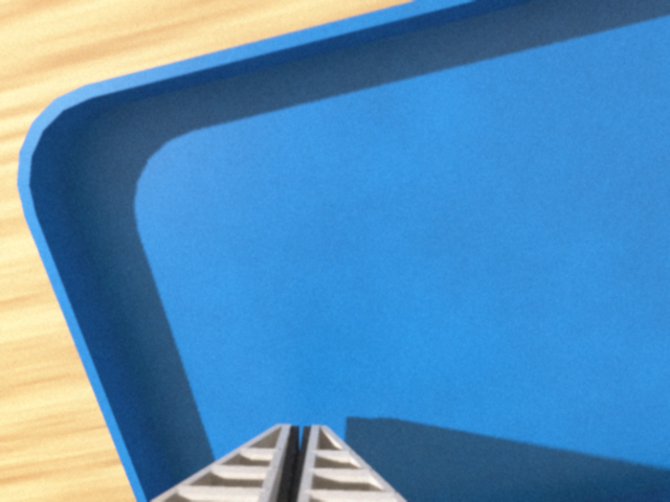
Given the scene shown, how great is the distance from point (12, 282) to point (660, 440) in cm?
17.6

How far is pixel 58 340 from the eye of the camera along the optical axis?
0.117 metres

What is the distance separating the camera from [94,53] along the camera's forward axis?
10.0 centimetres

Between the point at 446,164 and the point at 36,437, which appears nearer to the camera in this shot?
the point at 446,164

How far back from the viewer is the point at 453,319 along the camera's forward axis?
0.362ft

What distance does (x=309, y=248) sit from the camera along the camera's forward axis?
0.107 meters

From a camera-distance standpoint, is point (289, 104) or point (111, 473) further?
point (111, 473)

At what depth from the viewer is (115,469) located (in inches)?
4.98

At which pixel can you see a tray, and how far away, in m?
(380,248), 0.106 m

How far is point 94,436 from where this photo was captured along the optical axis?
124 mm

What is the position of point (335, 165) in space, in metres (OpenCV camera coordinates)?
(0.000, -0.020, 0.102)

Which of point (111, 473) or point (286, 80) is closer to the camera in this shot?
point (286, 80)

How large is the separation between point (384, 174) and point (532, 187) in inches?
1.36

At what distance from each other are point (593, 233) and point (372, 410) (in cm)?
7.1

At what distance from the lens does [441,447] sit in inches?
4.68

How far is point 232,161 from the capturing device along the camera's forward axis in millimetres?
102

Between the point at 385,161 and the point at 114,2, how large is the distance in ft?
0.231

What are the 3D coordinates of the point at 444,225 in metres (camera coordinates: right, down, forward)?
(0.026, -0.006, 0.105)
